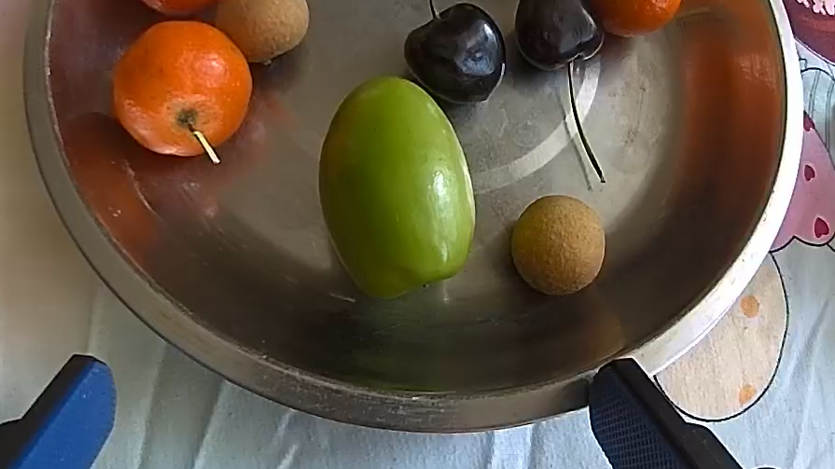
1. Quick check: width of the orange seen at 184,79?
1.4 inches
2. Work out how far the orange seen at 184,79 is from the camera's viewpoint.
5.4 inches
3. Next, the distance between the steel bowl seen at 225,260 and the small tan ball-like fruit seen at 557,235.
3.4 inches
